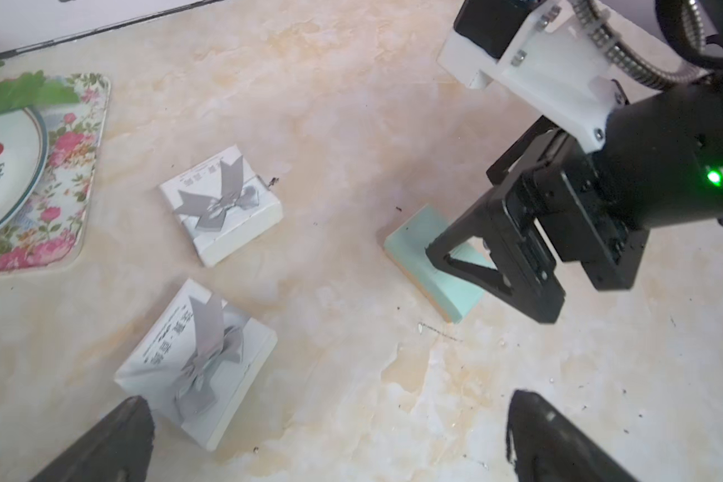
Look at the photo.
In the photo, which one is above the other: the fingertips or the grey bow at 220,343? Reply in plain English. In the photo, the grey bow at 220,343 is above the fingertips.
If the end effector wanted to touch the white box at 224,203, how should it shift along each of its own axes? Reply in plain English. It's 0.082 m left, 0.045 m down and 0.205 m forward.
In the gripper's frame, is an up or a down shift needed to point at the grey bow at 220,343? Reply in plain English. For pointing at the grey bow at 220,343, the required vertical shift in the gripper's own frame is down.
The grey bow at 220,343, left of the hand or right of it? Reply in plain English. Left for the grey bow at 220,343.
